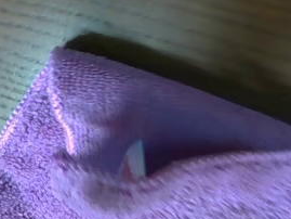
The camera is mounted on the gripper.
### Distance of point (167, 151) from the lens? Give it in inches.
Its depth is about 5.3 in.

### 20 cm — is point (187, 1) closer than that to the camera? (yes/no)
yes

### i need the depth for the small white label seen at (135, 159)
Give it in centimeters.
It's 13.8 cm away.

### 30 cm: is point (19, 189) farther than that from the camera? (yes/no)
no

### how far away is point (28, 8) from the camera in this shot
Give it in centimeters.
Estimated at 13.7 cm.

